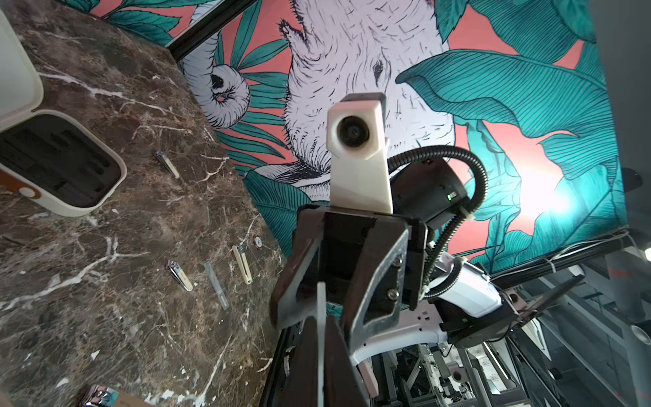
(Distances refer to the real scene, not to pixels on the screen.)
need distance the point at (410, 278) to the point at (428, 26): Approximately 64 cm.
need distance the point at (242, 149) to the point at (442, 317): Approximately 66 cm.
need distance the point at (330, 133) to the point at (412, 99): Approximately 57 cm.
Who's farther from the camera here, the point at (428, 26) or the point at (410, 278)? The point at (428, 26).
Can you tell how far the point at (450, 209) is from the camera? Approximately 21 cm.
